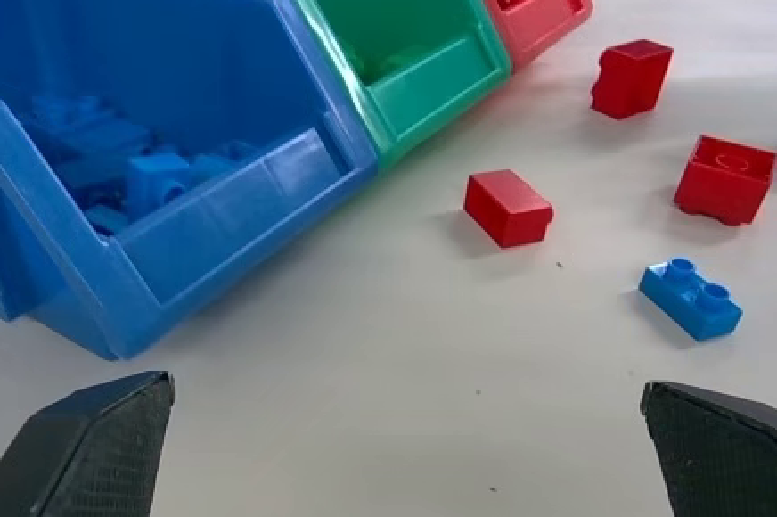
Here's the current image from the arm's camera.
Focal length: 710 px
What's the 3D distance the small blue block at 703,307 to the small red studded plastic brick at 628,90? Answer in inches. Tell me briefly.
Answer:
approx 6.4 inches
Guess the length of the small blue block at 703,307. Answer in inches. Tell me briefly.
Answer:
Best guess, 1.3 inches.
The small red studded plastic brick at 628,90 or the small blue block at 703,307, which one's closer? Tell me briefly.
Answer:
Going with the small blue block.
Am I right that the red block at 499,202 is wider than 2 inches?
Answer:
nope
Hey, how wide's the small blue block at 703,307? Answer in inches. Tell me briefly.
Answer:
The small blue block at 703,307: about 0.6 inches.
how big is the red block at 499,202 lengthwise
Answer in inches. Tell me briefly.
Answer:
Probably 1.4 inches.
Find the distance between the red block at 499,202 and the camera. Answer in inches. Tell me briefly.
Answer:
I'd estimate 10.0 inches.
